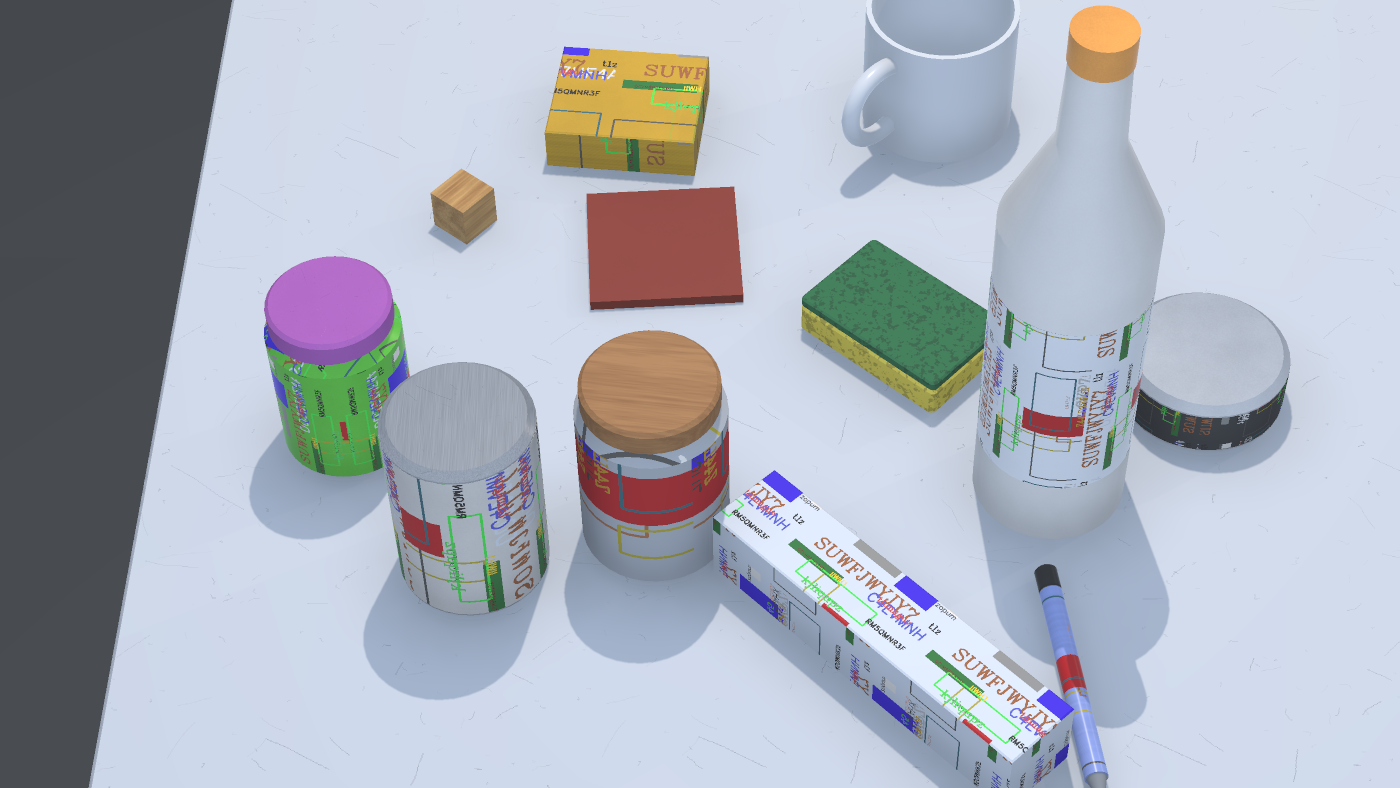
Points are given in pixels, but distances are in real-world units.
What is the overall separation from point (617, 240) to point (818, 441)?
0.175 m

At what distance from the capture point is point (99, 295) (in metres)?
2.559

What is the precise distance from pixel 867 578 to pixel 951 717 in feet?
0.276

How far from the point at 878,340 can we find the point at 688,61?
9.25 inches

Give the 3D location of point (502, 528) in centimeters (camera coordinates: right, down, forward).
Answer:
(-9.3, 6.3, 126.2)

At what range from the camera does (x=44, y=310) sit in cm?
254.8

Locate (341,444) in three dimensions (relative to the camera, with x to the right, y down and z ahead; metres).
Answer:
(-0.179, 0.025, 1.341)

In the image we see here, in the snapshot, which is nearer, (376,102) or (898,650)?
(898,650)

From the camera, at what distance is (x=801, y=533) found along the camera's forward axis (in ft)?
4.222

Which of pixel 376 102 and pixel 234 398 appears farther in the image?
pixel 376 102

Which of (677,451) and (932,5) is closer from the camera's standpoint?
(677,451)

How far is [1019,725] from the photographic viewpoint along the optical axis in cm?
121.3

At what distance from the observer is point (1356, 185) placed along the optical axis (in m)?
1.492

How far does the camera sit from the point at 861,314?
1.401 meters

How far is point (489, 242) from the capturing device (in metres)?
1.475

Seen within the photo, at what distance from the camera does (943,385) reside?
1.378 meters

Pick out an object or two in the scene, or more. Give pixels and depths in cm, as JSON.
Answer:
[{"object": "jar", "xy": [334, 361], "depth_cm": 129.8}, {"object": "box", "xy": [628, 111], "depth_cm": 150.2}]

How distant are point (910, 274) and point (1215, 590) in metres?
0.238
